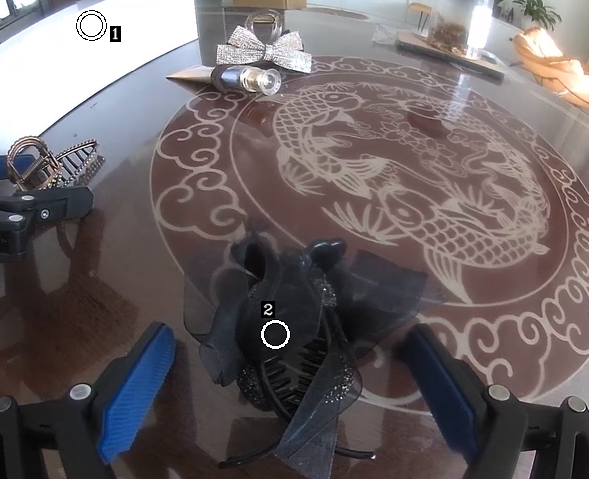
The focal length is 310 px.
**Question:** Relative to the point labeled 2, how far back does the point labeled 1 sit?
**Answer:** 12.4 centimeters

